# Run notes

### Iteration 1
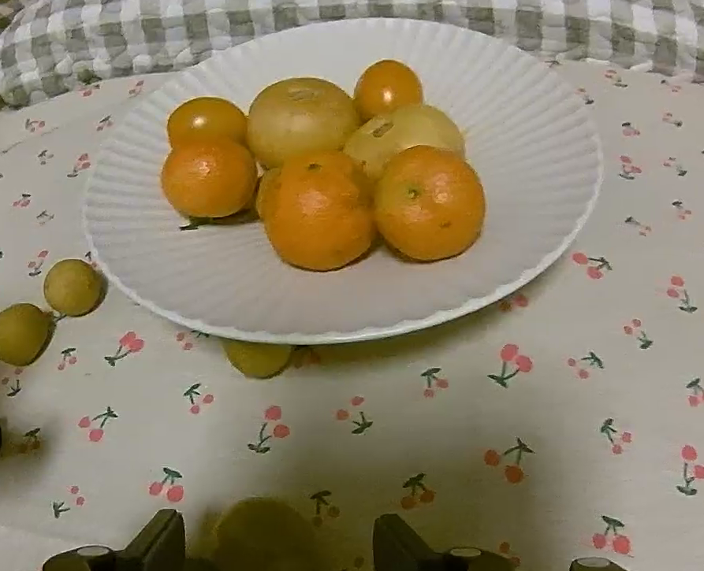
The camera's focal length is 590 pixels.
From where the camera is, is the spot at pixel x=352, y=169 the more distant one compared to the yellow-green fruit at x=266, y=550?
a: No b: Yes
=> b: Yes

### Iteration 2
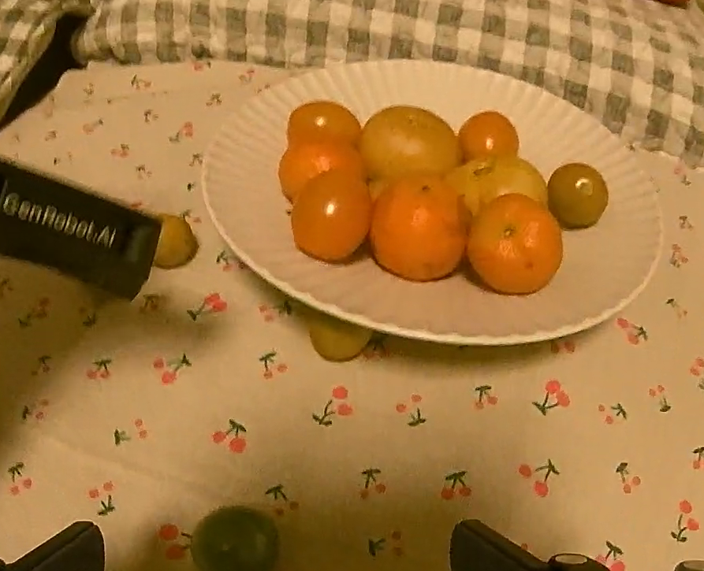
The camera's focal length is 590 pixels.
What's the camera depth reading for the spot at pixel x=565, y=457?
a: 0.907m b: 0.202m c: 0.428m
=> b: 0.202m

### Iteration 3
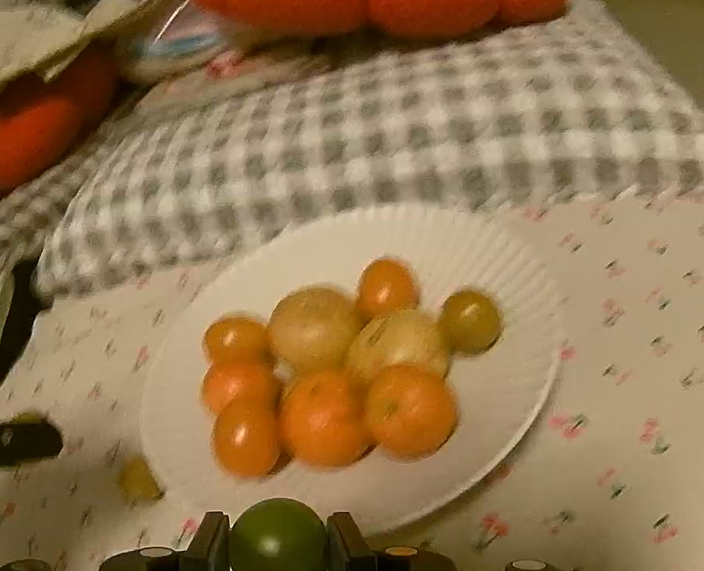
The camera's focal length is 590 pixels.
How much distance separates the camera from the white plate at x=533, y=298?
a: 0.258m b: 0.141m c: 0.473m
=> a: 0.258m
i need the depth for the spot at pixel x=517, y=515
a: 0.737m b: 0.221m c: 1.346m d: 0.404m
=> b: 0.221m
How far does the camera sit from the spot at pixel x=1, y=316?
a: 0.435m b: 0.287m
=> a: 0.435m
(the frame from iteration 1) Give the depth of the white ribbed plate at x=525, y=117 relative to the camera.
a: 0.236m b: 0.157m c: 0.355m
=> a: 0.236m
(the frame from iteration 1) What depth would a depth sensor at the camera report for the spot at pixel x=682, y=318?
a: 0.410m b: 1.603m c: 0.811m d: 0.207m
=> d: 0.207m
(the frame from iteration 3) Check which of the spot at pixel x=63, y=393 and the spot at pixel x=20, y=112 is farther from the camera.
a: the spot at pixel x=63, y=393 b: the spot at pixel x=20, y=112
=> b: the spot at pixel x=20, y=112
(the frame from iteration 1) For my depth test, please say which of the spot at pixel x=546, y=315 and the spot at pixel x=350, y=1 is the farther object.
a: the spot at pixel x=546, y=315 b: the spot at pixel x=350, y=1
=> b: the spot at pixel x=350, y=1
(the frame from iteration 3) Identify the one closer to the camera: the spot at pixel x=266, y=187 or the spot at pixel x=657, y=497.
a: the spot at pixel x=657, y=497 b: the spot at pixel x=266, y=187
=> a: the spot at pixel x=657, y=497
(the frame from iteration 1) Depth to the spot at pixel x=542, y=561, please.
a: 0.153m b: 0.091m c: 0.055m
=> a: 0.153m
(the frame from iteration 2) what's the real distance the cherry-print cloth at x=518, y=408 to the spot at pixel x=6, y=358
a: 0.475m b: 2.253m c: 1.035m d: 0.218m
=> d: 0.218m
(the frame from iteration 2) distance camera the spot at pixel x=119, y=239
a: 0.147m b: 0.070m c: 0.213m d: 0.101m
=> a: 0.147m
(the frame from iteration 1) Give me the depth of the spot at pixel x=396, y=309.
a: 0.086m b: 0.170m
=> b: 0.170m
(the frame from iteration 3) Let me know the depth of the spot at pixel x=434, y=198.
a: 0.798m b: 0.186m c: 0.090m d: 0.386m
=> d: 0.386m
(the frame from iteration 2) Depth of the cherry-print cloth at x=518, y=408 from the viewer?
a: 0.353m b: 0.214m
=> b: 0.214m
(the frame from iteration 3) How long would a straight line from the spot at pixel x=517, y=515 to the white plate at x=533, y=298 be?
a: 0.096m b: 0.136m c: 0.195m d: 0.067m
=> a: 0.096m
